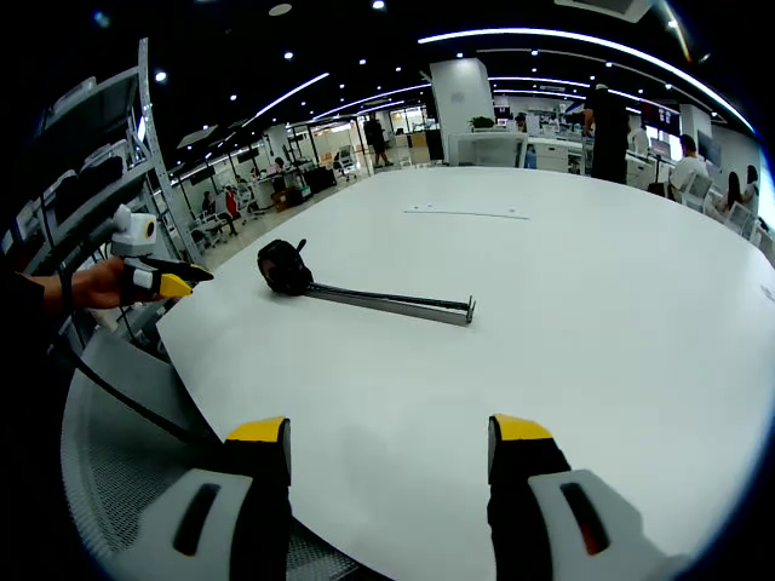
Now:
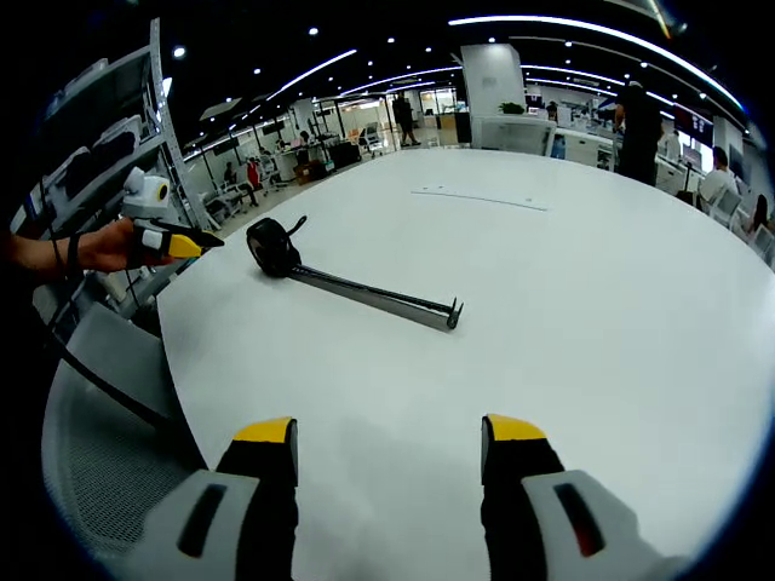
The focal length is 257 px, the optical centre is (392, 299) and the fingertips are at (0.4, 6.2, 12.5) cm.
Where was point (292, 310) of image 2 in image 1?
[305, 325]
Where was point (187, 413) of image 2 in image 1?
[212, 433]
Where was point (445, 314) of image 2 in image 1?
[462, 312]
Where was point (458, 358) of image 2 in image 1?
[472, 356]
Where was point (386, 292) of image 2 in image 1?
[403, 297]
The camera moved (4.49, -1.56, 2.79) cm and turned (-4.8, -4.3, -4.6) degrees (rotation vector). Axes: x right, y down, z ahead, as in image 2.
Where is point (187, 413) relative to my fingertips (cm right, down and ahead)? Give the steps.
In image 1: (212, 433)
Lens distortion: too large to triangulate
Estimated depth ~ 19.9 cm
Right of the camera ~ -23.2 cm
Down from the camera ~ 12.9 cm
Offset = (right, down, depth) - fingertips = (-23.2, 12.9, 19.9) - (0.4, 6.2, 12.5) = (-23.6, 6.7, 7.4) cm
Between the fingers? no
